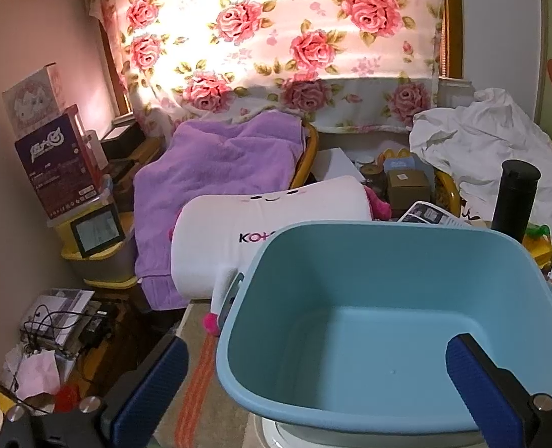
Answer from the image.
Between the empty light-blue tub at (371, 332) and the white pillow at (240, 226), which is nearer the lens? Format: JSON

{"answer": "empty light-blue tub"}

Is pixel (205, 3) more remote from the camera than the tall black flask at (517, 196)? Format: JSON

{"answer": true}

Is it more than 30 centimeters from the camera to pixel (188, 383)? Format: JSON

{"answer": true}

